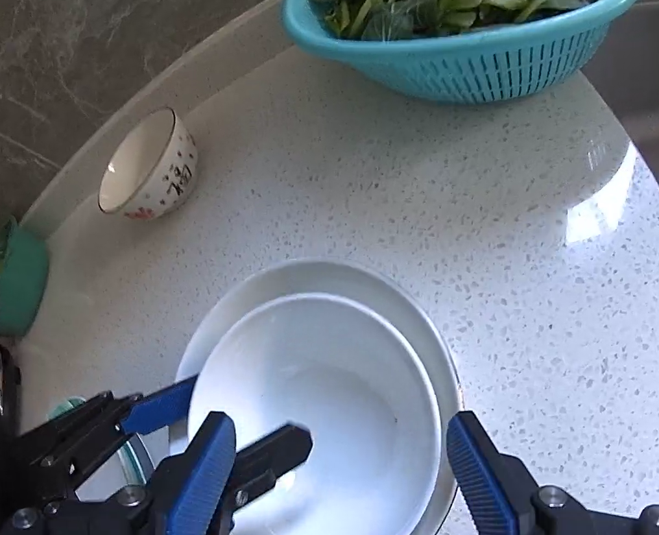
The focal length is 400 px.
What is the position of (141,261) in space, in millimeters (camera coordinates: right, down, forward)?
(-163, -8, 321)

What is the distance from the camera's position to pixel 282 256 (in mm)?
243

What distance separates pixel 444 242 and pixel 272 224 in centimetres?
11.4

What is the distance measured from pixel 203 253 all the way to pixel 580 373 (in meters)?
0.25

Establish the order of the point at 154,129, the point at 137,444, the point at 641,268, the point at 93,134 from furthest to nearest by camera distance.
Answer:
1. the point at 93,134
2. the point at 154,129
3. the point at 137,444
4. the point at 641,268

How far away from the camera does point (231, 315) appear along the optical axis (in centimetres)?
17.5

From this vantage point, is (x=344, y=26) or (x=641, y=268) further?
(x=344, y=26)

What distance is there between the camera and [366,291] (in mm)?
154

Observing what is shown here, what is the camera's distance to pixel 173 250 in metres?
0.30

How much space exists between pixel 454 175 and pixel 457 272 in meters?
0.06

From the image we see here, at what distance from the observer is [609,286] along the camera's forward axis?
148mm

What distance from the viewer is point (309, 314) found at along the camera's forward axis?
159 mm

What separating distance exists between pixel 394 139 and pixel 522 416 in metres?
0.17

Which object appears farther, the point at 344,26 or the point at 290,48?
the point at 290,48

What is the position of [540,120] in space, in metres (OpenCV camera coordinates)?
(0.118, -0.087, 0.194)

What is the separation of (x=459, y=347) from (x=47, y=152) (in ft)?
1.60

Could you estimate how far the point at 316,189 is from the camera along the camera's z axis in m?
0.25

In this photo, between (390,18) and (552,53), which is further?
(390,18)

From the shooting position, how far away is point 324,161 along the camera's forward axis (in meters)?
0.26

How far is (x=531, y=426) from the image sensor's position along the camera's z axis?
0.14 meters

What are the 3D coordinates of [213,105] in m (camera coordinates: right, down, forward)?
(-0.113, -0.162, 0.359)

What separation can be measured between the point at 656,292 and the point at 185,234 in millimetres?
311

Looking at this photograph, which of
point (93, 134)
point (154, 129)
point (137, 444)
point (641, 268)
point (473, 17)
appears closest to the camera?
point (641, 268)
